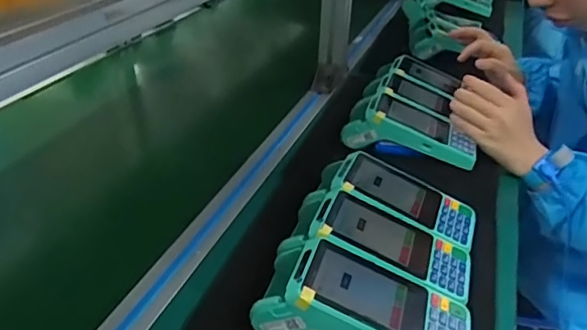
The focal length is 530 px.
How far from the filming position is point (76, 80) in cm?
101.5

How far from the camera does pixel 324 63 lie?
913mm

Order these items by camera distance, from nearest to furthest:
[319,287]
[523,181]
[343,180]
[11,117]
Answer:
[319,287]
[343,180]
[523,181]
[11,117]

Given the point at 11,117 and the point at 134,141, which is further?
the point at 134,141

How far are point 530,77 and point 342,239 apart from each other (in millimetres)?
479

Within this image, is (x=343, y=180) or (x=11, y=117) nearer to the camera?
(x=343, y=180)

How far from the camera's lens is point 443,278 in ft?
1.531

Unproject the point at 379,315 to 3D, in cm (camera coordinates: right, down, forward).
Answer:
(6.6, 11.6, 41.0)

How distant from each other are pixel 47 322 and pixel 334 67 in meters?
0.803

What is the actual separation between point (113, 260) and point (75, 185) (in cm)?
19.6

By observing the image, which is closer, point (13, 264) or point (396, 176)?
point (396, 176)

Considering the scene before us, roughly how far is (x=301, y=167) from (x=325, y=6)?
295 mm

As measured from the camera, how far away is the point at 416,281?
455mm

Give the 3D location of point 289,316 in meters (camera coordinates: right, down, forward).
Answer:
(-0.003, 0.117, 0.412)

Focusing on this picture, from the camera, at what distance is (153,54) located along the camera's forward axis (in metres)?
1.137

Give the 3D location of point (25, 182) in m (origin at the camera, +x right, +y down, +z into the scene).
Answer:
(-0.541, 0.036, 1.075)

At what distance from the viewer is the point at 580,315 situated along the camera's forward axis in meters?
0.755

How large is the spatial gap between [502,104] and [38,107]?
2.742ft

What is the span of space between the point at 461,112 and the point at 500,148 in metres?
0.066

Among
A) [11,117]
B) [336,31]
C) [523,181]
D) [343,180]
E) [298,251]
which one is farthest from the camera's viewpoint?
[11,117]

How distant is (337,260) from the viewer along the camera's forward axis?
1.462 feet

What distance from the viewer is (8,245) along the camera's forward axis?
108.1 cm

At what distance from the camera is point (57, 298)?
1.142 m
